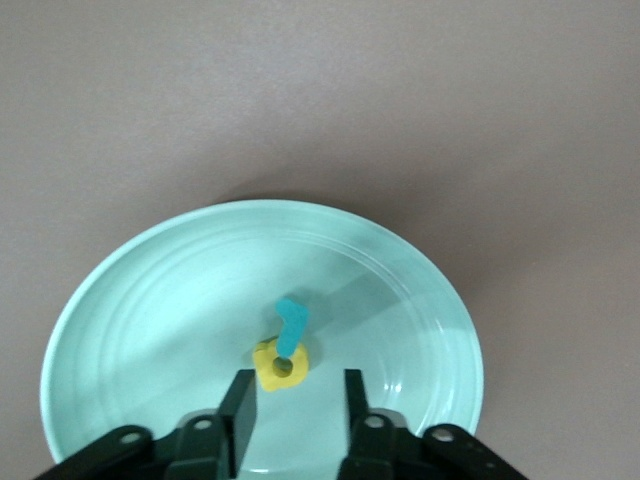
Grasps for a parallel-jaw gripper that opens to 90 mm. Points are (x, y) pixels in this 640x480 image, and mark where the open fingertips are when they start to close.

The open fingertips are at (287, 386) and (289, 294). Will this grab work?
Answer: No

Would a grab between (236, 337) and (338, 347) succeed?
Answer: Yes

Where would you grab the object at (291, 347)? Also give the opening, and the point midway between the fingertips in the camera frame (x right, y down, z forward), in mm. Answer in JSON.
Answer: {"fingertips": [[251, 334], [323, 345]], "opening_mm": 35, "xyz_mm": [-16, 45, 181]}

